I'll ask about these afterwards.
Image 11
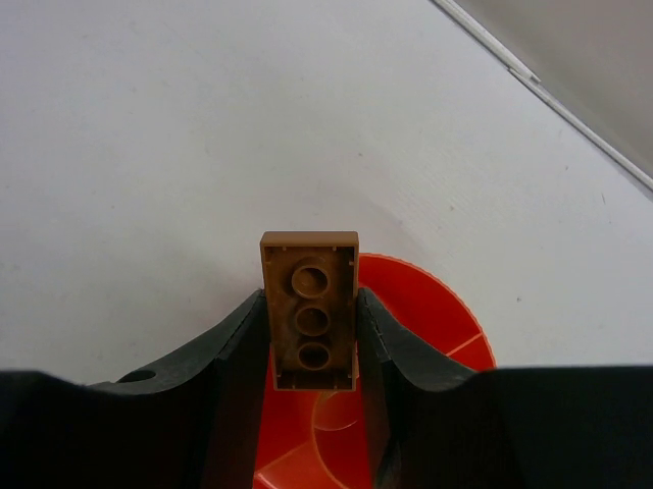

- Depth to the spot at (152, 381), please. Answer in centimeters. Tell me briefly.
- Close to 6.9 centimetres.
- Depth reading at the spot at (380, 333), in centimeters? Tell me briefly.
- Maybe 9.9 centimetres.
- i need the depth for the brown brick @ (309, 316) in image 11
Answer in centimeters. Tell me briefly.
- Around 14.3 centimetres.
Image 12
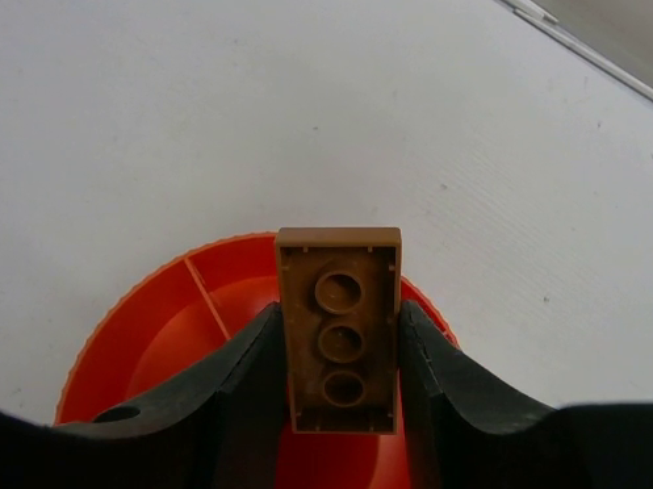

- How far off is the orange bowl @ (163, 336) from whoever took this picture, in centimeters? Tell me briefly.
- Roughly 22.7 centimetres from the viewpoint.
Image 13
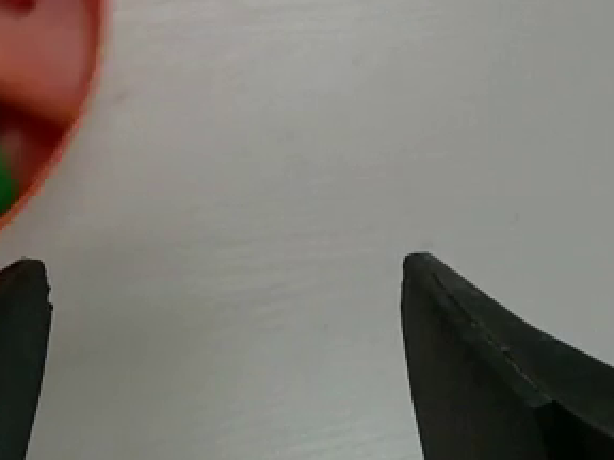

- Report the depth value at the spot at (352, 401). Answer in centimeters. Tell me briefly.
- Its depth is about 31.8 centimetres.
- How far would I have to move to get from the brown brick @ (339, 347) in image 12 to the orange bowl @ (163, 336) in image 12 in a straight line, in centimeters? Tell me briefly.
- 11.1 centimetres
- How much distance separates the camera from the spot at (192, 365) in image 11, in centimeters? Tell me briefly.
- Close to 8.1 centimetres.
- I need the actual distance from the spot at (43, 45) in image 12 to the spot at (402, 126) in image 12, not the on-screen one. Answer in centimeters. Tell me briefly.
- Straight line: 21.8 centimetres.
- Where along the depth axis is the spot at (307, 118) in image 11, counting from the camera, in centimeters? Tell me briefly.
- Roughly 31.3 centimetres from the viewpoint.
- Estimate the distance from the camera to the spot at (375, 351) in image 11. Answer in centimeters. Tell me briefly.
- Estimated at 9.0 centimetres.
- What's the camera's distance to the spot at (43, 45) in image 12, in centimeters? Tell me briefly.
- That's 31.4 centimetres.
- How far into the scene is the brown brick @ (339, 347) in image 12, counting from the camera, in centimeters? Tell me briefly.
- Depth: 14.5 centimetres.
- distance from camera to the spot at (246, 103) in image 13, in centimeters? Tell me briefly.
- 29.6 centimetres or so.
